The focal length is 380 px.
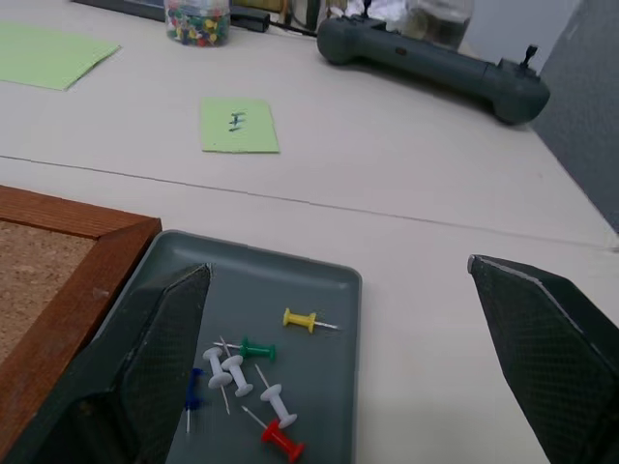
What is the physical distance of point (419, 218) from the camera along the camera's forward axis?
261 mm

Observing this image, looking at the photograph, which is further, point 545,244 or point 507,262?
point 545,244

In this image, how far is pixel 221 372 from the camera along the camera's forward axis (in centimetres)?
15.8

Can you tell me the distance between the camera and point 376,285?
0.212 meters

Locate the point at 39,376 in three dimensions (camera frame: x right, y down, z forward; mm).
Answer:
(-86, 46, 123)

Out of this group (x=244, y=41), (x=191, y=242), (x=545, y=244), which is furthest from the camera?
(x=244, y=41)

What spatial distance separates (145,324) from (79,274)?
11.0cm

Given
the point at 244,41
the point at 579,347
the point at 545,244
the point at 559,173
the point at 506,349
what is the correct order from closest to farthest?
the point at 579,347, the point at 506,349, the point at 545,244, the point at 559,173, the point at 244,41

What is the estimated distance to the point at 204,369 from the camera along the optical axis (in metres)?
0.160

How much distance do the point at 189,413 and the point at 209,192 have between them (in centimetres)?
13.2

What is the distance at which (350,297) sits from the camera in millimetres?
197

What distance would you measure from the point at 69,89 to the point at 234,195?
17.4 centimetres

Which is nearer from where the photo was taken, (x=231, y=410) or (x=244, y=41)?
(x=231, y=410)

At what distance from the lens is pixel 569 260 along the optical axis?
10.16 inches

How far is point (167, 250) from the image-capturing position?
19.2 centimetres

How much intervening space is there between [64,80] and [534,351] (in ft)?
1.187

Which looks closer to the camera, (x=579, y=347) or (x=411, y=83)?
(x=579, y=347)

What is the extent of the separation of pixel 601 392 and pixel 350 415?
0.341 ft

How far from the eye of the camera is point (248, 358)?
0.169 metres

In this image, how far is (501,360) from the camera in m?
0.085

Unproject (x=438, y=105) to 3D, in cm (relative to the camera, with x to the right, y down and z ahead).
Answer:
(14.8, -14.2, 41.7)

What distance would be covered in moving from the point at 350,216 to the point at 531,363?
180 mm

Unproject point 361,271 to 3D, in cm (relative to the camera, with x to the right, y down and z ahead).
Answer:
(3.2, 2.1, 21.8)
